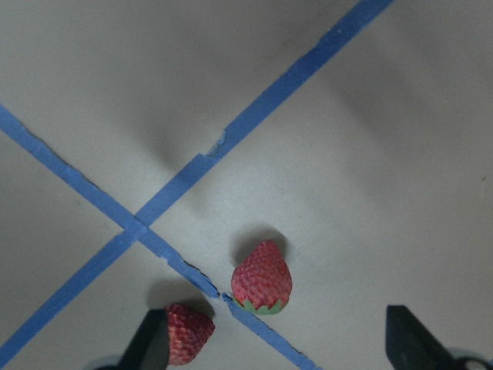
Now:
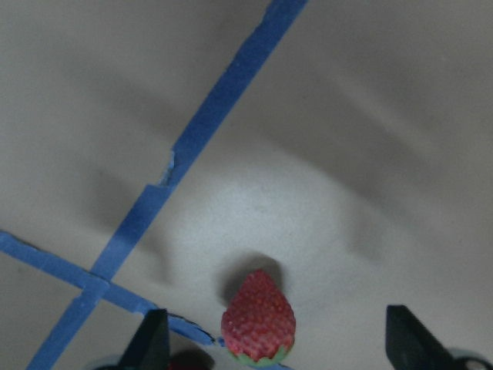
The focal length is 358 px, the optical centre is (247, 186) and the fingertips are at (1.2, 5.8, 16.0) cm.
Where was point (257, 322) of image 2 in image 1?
[264, 277]
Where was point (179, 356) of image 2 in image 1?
[188, 301]
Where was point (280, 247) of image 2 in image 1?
[289, 226]
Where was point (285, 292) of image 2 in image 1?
[287, 262]
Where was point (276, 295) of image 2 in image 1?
[281, 261]
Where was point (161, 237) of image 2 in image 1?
[198, 198]
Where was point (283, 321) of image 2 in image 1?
[283, 281]
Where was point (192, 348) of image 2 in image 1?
[200, 298]
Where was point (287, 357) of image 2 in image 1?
[281, 312]
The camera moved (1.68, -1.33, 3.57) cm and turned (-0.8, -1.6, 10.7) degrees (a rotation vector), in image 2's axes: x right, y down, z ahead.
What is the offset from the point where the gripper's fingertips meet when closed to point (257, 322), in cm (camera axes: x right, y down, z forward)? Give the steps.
Match in image 1: (264, 277)
Lens distortion: small
With the camera's turn undone = (264, 277) rotated by (0.8, 1.6, -10.7) degrees = (290, 266)
Shift in y = 266 - 322 = -56 px
Pixels from centre = 266 - 186 = 80 px
Depth = (focal length × move down - pixels from centre × move ahead) / shift = (358 × (-1.33) - 80 × 3.57) / (-56) = (-476.14 - 285.6) / (-56) = -761.74 / (-56) = 13.6 cm
Right of the camera = (x - centre x) × depth / focal length = (257 - 247) × 13.6 / 358 = 0.4 cm
Down from the camera = (y - centre y) × depth / focal length = (322 - 186) × 13.6 / 358 = 5.2 cm
Offset = (right, down, depth) - fingertips = (0.4, 5.2, 13.6) - (1.2, 5.8, 16.0) = (-0.8, -0.6, -2.4) cm
Between the fingers? yes
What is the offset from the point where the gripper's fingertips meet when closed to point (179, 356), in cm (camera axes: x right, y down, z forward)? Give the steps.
Match in image 1: (188, 301)
Lens distortion: small
With the camera's turn undone = (188, 301) rotated by (0.8, 1.6, -10.7) degrees = (220, 303)
Shift in y = 303 - 356 = -53 px
Pixels from centre = 303 - 186 = 117 px
Depth = (focal length × move down - pixels from centre × move ahead) / shift = (358 × (-1.33) - 117 × 3.57) / (-53) = (-476.14 - 417.69) / (-53) = -893.83 / (-53) = 16.9 cm
Right of the camera = (x - centre x) × depth / focal length = (179 - 247) × 16.9 / 358 = -3.2 cm
Down from the camera = (y - centre y) × depth / focal length = (356 - 186) × 16.9 / 358 = 8.0 cm
Offset = (right, down, depth) - fingertips = (-3.2, 8.0, 16.9) - (1.2, 5.8, 16.0) = (-4.4, 2.2, 0.9) cm
Between the fingers? no
